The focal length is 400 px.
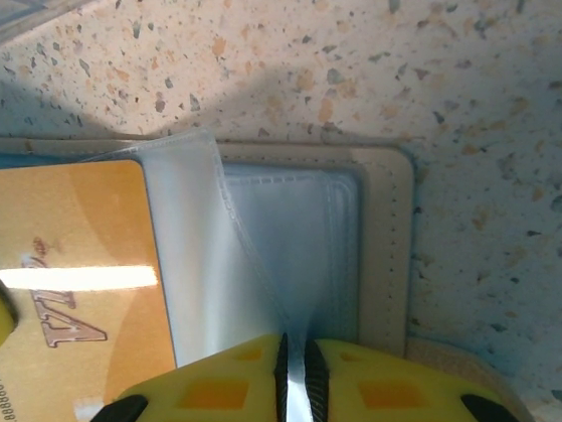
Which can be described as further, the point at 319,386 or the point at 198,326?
the point at 198,326

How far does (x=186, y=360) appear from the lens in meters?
0.108

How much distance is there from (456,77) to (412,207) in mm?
25

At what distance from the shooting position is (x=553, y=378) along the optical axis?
0.075m

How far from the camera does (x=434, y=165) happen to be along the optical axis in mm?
71

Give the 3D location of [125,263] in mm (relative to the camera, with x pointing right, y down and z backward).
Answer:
(-39, 13, -100)

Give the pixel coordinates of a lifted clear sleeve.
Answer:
[264,245]

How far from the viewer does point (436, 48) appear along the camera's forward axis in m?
0.065

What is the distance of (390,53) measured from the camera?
2.68 inches

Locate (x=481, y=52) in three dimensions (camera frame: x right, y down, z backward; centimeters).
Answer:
(3.3, -2.6, -6.2)

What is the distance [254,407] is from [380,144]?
0.050 meters

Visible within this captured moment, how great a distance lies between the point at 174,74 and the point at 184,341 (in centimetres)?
6.8

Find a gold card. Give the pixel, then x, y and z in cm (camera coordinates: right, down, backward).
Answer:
(63, 265), at (-5.5, 1.4, -10.1)

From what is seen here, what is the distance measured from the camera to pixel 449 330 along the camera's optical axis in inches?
3.18

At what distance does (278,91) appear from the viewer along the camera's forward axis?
7.9 centimetres

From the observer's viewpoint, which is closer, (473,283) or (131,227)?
(473,283)

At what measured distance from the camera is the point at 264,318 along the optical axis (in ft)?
0.305

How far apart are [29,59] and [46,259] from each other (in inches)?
2.08
